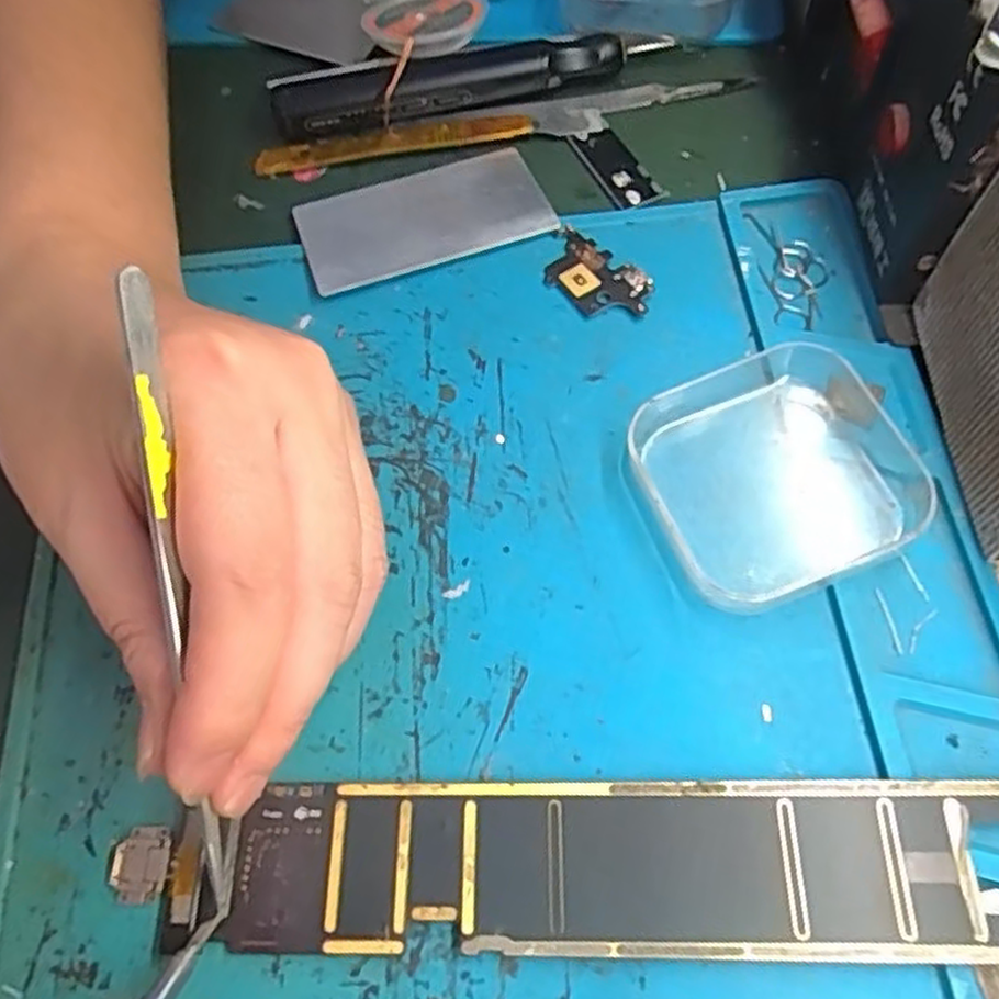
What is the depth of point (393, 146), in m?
0.291
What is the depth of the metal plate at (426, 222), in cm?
27.6
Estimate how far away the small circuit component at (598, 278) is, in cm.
26.1
